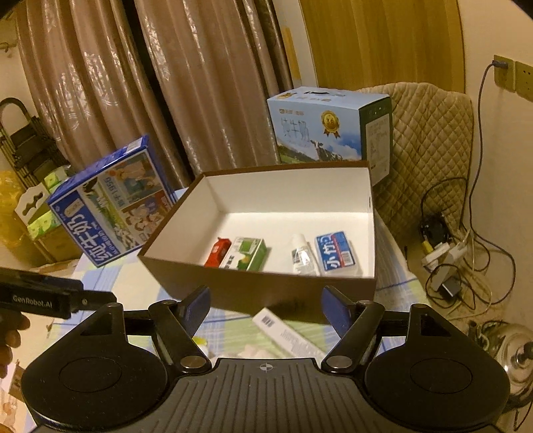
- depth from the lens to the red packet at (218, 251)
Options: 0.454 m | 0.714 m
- 0.454 m
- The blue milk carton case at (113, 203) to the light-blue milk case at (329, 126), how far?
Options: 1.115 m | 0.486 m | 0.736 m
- 0.486 m
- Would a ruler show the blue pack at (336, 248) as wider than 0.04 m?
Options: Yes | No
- Yes
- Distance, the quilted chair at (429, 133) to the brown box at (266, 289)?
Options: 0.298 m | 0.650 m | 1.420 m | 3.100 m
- 0.650 m
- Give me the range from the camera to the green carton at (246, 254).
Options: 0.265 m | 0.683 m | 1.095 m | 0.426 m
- 0.426 m
